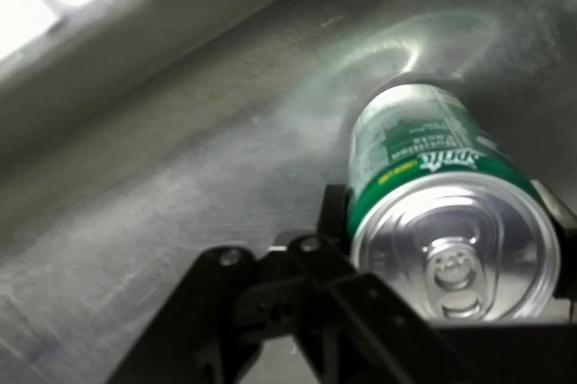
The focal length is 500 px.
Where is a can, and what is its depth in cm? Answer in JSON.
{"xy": [453, 234], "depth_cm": 13.2}
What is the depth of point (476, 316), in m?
0.137
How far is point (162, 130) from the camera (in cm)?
21.8
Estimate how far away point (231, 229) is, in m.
0.233
